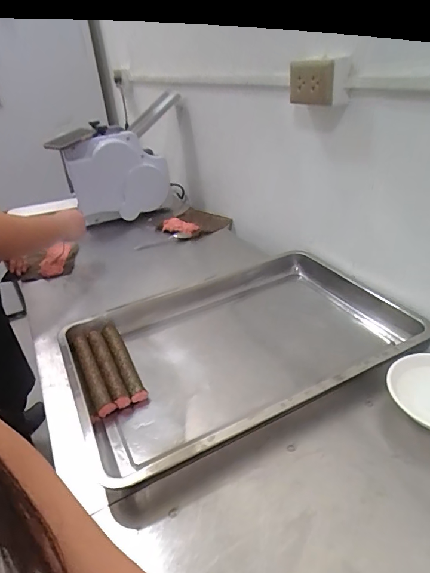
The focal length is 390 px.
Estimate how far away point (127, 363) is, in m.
0.697
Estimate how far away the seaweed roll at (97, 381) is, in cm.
67.8
